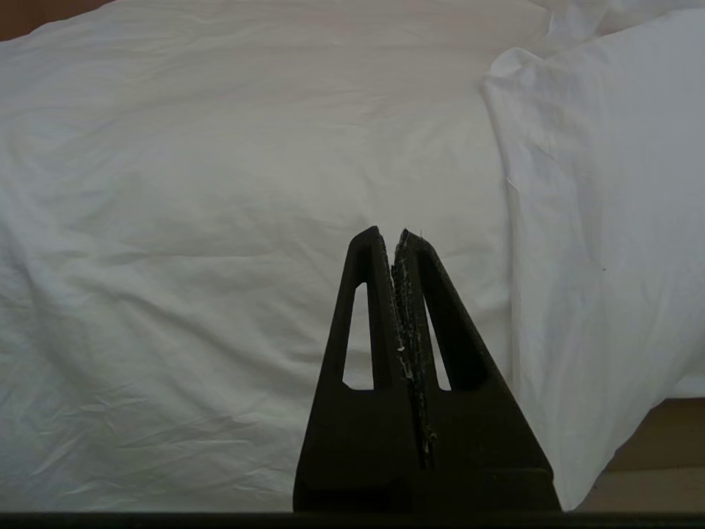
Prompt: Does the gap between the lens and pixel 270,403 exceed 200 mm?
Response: yes

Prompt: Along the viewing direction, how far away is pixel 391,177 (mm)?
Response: Roughly 449 mm from the viewpoint.

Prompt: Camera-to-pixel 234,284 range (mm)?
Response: It's roughly 437 mm from the lens.

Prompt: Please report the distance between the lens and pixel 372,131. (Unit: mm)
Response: I'd say 494 mm.

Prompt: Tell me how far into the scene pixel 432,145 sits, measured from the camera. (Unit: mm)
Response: Somewhere near 470 mm.

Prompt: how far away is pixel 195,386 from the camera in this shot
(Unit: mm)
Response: Looks like 446 mm.

